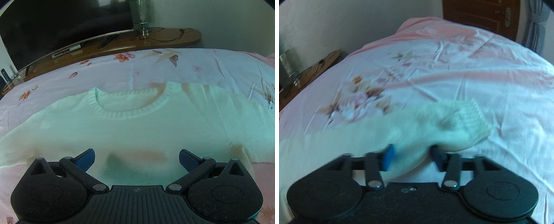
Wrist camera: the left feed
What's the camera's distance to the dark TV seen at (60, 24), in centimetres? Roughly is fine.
around 58 cm

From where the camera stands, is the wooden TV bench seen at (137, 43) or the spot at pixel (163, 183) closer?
the spot at pixel (163, 183)

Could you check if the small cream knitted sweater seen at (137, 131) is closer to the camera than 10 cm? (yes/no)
no

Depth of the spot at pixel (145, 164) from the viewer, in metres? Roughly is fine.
around 0.16 m

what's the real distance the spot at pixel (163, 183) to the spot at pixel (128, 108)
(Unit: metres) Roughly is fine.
around 0.14 m

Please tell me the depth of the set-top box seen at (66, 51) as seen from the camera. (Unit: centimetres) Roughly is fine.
around 77 cm

